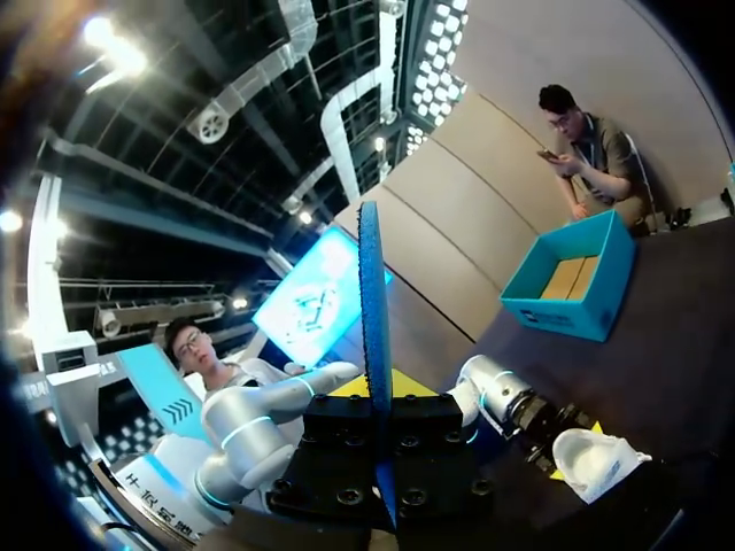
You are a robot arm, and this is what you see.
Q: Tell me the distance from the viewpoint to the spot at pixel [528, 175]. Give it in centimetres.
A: Looks like 208.4 cm.
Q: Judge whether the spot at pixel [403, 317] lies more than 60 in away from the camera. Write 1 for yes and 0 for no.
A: 1
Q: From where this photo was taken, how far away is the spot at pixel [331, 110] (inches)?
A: 167.5 in from the camera.
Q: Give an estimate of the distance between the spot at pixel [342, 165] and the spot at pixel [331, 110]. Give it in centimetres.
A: That's roughly 178.2 cm.
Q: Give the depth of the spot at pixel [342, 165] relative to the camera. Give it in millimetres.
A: Approximately 5917 mm.
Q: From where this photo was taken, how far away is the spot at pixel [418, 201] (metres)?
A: Approximately 2.241 m.
